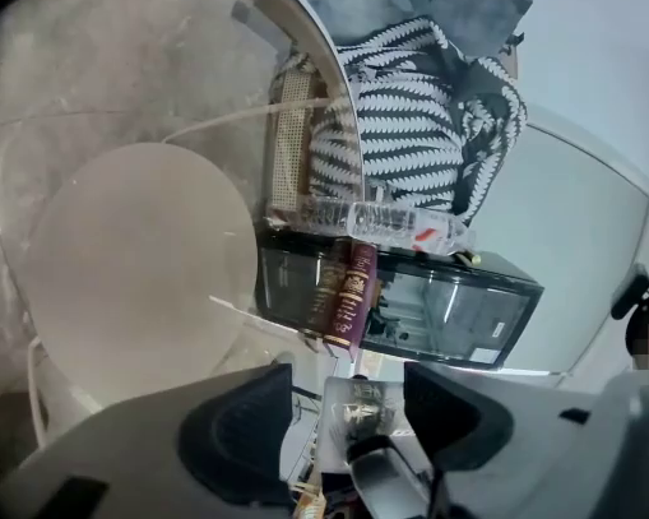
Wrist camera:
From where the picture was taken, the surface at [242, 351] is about 83.6 centimetres away.
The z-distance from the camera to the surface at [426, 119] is 44.0 centimetres.
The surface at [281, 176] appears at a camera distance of 68.5 centimetres.
